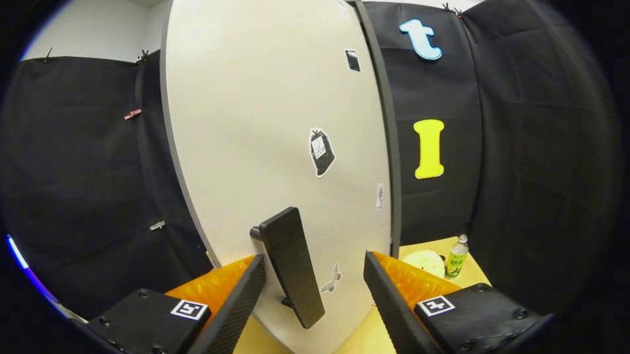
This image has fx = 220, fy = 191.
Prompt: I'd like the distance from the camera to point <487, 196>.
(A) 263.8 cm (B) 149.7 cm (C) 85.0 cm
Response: C

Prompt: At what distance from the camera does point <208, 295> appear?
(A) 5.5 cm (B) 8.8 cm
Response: B

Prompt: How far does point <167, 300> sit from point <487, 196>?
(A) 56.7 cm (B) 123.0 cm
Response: B

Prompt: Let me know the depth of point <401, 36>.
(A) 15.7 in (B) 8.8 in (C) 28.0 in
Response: C

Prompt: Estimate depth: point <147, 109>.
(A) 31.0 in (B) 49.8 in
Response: A

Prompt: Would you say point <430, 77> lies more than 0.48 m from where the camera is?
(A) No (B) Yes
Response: B

